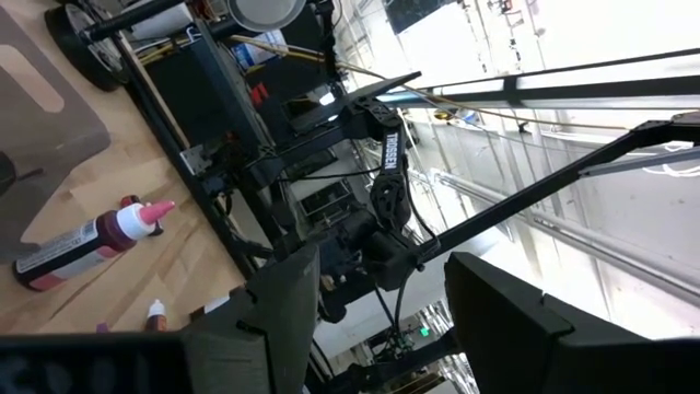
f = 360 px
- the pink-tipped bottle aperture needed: 0.03 m
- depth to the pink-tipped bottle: 0.27 m
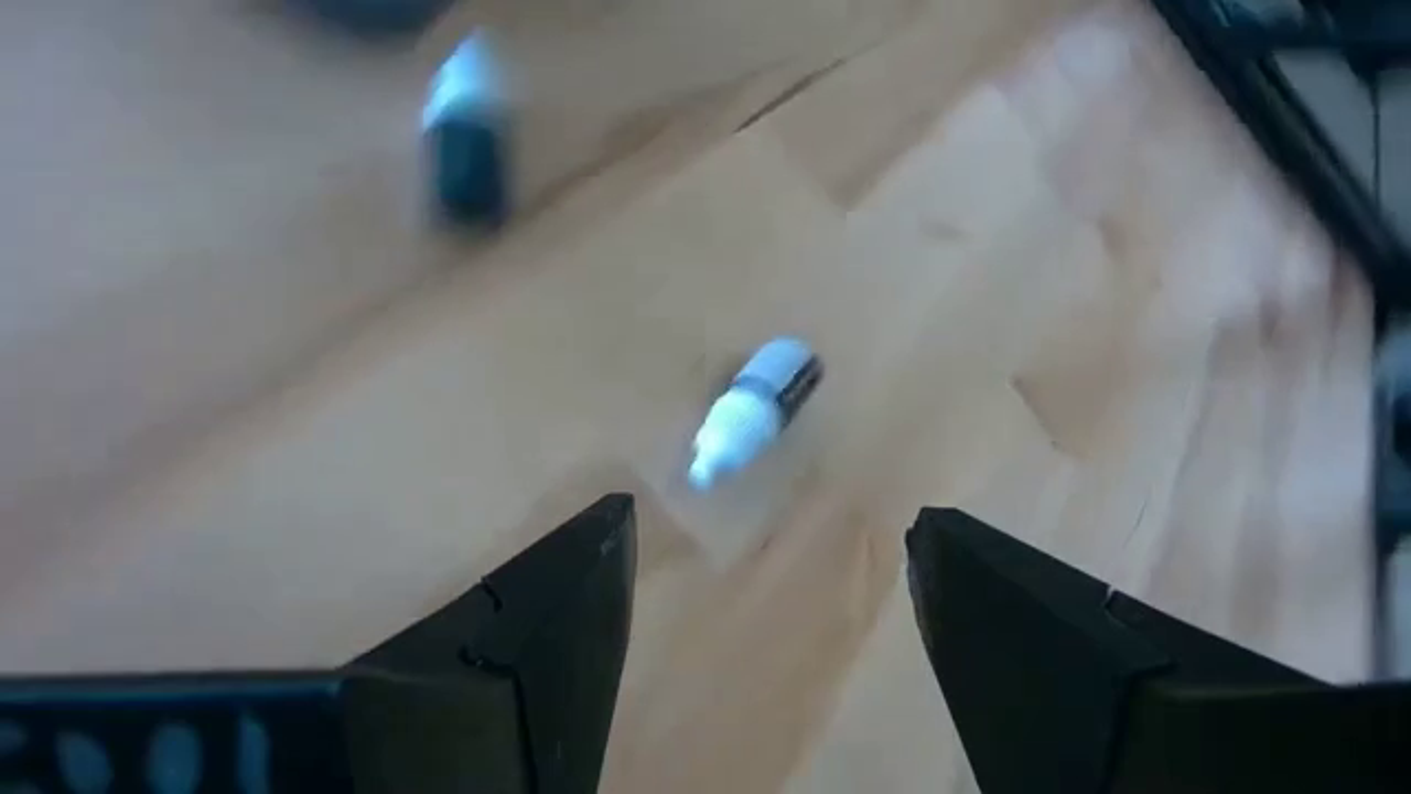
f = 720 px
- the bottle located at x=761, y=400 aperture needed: 0.02 m
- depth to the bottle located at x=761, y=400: 0.19 m
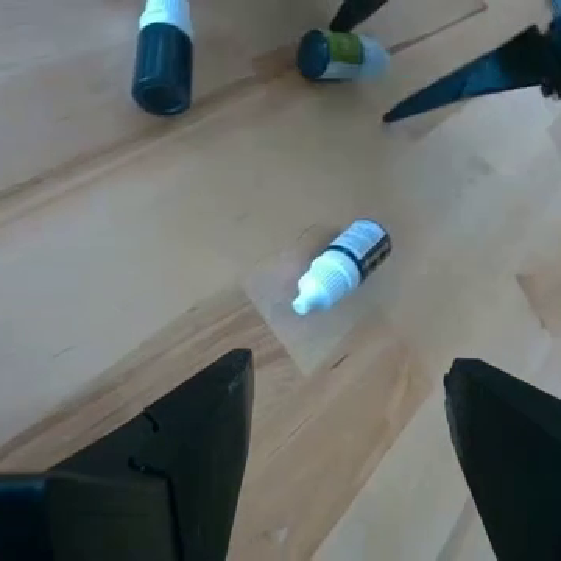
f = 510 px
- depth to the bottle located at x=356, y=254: 0.19 m
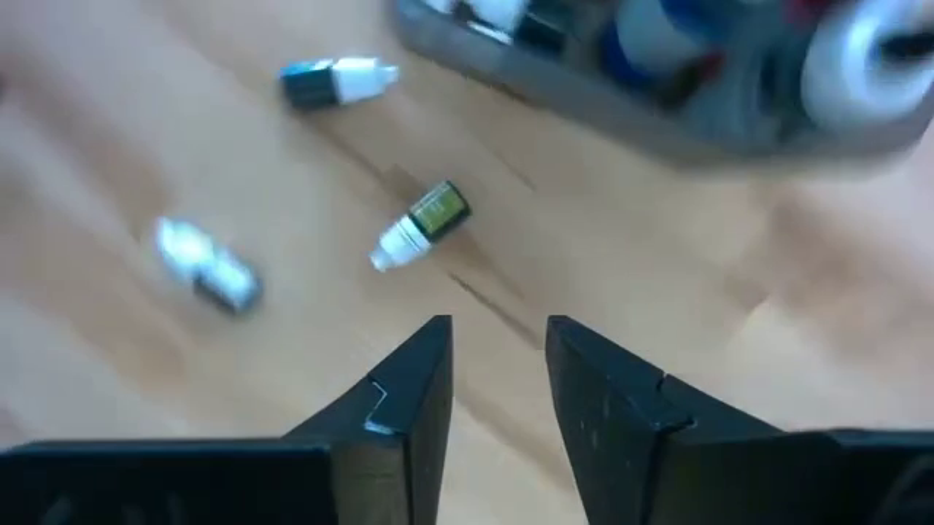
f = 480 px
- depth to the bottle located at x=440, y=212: 0.20 m
